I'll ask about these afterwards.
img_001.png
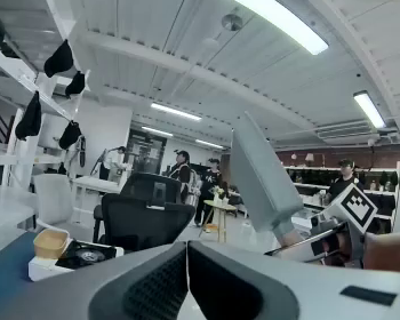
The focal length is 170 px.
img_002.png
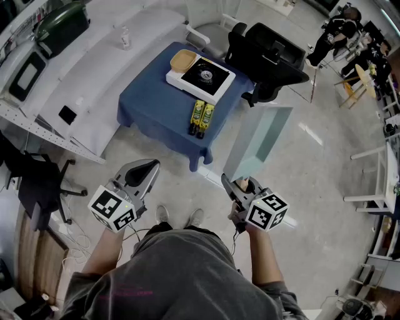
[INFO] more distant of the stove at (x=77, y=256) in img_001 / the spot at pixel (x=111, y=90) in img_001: the spot at pixel (x=111, y=90) in img_001
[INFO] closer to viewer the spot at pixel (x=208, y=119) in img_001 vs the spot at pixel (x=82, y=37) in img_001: the spot at pixel (x=82, y=37) in img_001
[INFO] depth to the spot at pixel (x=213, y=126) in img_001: 4.73 metres
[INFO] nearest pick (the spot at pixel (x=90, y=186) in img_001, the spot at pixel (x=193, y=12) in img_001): the spot at pixel (x=193, y=12) in img_001
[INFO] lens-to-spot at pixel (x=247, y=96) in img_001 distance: 3.01 metres
